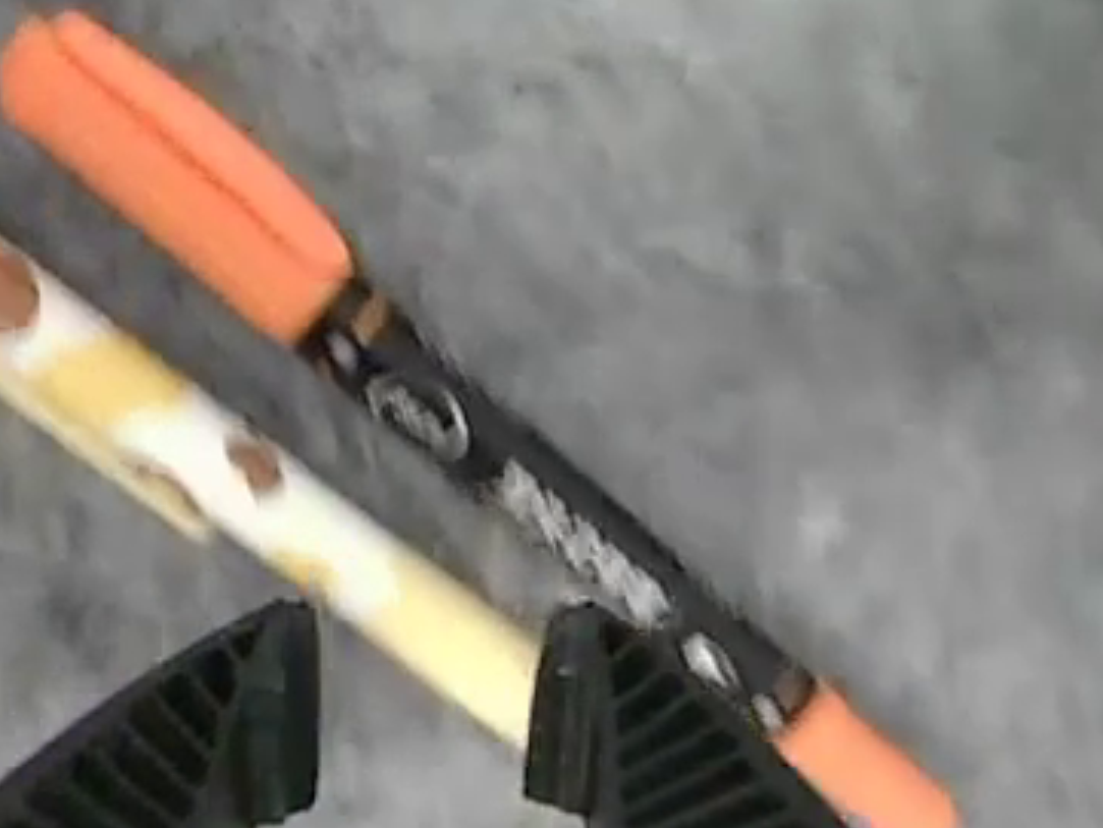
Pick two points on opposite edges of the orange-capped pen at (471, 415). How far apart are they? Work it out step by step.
Physical size: about 14.5 cm
Opposite edges: (15, 34), (957, 822)
Size in pixels = sqrt((957 - 15)^2 + (822 - 34)^2) = 1228 px
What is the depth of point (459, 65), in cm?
15.1
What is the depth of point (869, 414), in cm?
16.3
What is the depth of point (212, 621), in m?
0.168
